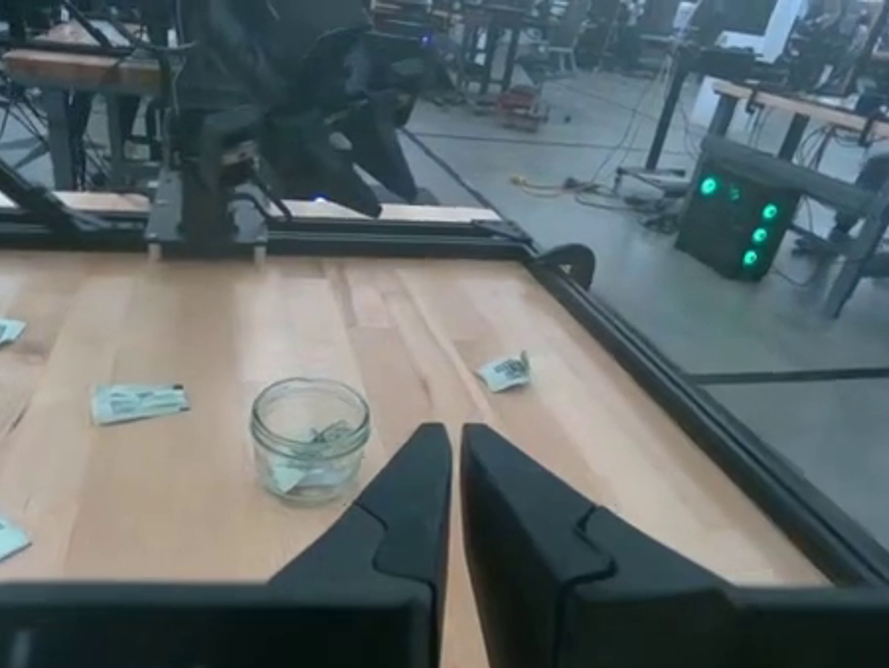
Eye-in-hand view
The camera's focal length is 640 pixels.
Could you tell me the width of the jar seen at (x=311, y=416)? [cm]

Something like 6.6 cm.

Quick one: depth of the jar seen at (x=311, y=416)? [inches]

About 15.7 in.

